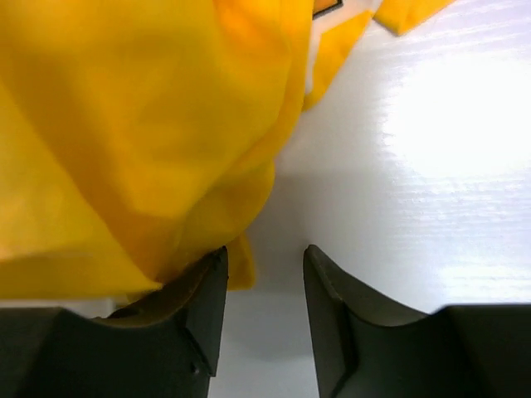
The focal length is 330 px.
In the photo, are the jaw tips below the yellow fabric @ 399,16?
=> Yes.
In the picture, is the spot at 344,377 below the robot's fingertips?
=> Yes.
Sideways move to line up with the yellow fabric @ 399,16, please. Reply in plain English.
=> My estimate is 5.2 cm right.
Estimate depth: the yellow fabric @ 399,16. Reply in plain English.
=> The camera is 12.3 cm from the yellow fabric @ 399,16.
